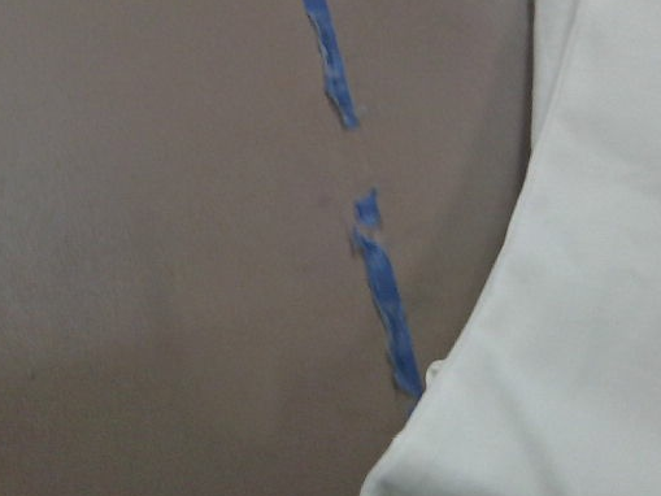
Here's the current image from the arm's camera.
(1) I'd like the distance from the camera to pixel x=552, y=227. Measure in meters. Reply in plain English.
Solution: The distance between the lens and pixel x=552, y=227 is 0.21 meters.
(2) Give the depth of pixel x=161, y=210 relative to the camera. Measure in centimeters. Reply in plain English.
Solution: From where the picture was taken, pixel x=161, y=210 is about 25 centimeters away.
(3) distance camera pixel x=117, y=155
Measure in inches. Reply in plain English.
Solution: Pixel x=117, y=155 appears at a camera distance of 10 inches.
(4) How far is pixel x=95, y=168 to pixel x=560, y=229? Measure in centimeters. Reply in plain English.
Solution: Pixel x=95, y=168 and pixel x=560, y=229 sit about 19 centimeters from each other.
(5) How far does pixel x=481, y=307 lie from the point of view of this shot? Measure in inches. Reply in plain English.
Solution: Along the camera's viewing axis, pixel x=481, y=307 is 8 inches out.
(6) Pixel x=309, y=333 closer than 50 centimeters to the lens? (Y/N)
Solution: Y.
